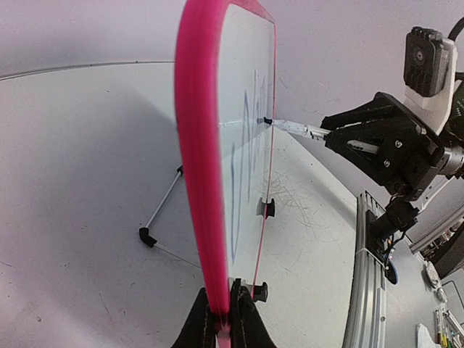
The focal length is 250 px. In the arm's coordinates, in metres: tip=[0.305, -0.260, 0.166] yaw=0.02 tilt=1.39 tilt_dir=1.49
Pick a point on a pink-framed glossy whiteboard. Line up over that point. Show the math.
Pink-framed glossy whiteboard: pixel (213, 130)
Going straight down, the gripper lands at: (140, 346)
Offset right in the picture ≈ -0.040 m, ignoring height (the point only appears right of the landing spot because of the viewpoint)
Offset up in the picture ≈ -0.004 m
Picture right, in the arm's axes = (cos(yaw), sin(yaw)) = (cos(0.02), sin(0.02)) = (1.000, 0.020)
Picture up, in the arm's axes = (-sin(yaw), cos(yaw)) = (-0.020, 1.000)
Move = offset right * picture right + offset up * picture up = -0.040 * (1.000, 0.020) + (-0.004) * (-0.020, 1.000) = (-0.040, -0.005) m
Goal = tip + move = (0.305, -0.260) + (-0.040, -0.005) = (0.265, -0.265) m
Distance to move = sqrt((-0.040)^2 + (-0.005)^2) = 0.040 m
Lined up before moving (within 0.02 m)? 0.040 >= 0.02, so no
